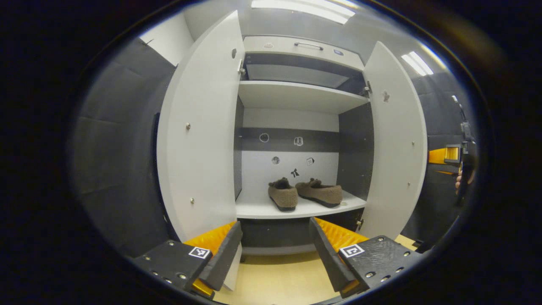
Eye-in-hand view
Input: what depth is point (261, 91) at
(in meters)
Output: 0.352 m
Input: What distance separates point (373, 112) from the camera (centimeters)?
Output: 33.5 cm
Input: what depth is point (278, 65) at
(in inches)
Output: 15.1 in
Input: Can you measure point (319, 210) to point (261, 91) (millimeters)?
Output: 446 mm
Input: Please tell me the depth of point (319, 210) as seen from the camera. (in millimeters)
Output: 371 mm
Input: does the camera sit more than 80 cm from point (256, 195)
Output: No
